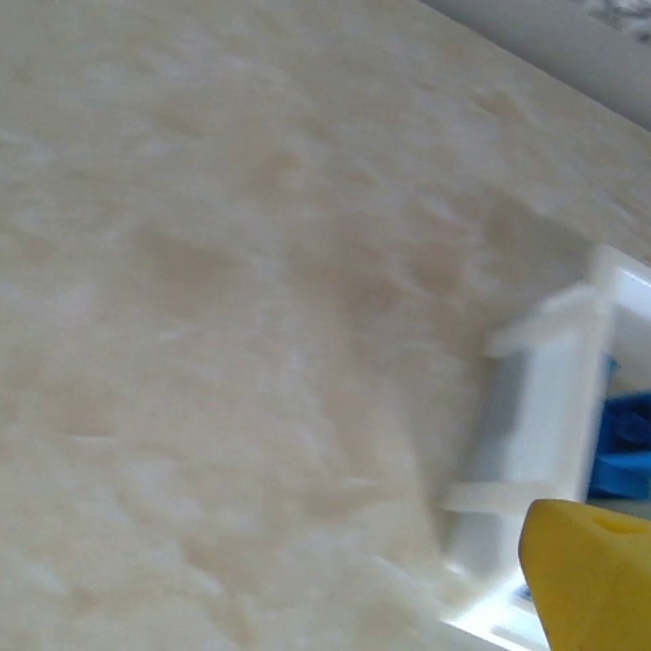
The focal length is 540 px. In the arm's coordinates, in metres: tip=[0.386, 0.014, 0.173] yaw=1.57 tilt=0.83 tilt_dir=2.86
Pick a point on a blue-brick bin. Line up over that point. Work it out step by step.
Blue-brick bin: at (532, 407)
Where the gripper would land: (152, 518)
Offset right in the image ≈ 0.174 m
Offset up in the image ≈ 0.051 m
Image right, in the arm's axes = (cos(yaw), sin(yaw)) = (cos(1.57), sin(1.57)) = (0.001, 1.000)
Image up, in the arm's axes = (-sin(yaw), cos(yaw)) = (-1.000, 0.001)
Move = offset right × image right + offset up × image up = 0.174 × (0.001, 1.000) + 0.051 × (-1.000, 0.001) = (-0.051, 0.174) m
New position = tip + move = (0.386, 0.014) + (-0.051, 0.174) = (0.335, 0.188) m
Distance to move = √((-0.051)² + 0.174²) = 0.181 m
Already lined up (within 0.02 m)? 0.181 ≥ 0.02, so no
